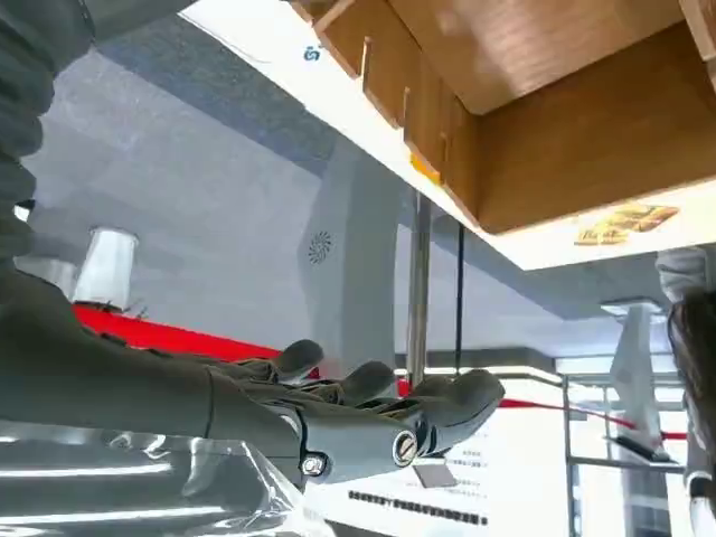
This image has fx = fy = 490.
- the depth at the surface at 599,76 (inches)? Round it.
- Maybe 8 inches.
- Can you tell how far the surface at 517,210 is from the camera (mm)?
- That's 203 millimetres.
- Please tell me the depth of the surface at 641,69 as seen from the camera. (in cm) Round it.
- The surface at 641,69 sits about 18 centimetres away.
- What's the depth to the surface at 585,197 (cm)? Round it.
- Around 18 centimetres.
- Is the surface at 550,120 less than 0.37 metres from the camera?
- yes
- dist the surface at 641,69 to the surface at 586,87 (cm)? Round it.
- I'd say 2 centimetres.
